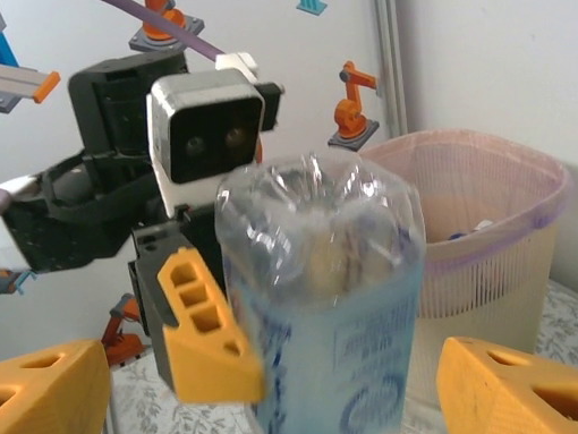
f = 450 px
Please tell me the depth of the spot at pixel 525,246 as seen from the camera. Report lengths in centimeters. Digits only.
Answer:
46.2
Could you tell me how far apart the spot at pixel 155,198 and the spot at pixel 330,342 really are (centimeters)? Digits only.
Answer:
16.5
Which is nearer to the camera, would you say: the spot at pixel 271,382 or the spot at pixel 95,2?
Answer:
spot at pixel 271,382
